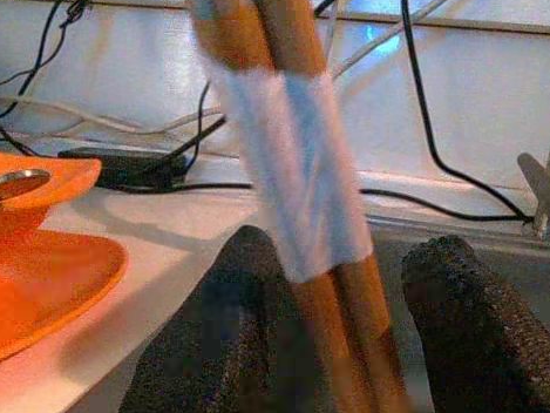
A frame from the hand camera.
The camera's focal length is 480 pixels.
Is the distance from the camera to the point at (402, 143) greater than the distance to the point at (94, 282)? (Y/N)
Y
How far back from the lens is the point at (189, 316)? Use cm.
7.3
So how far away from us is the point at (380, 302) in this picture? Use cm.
7.9
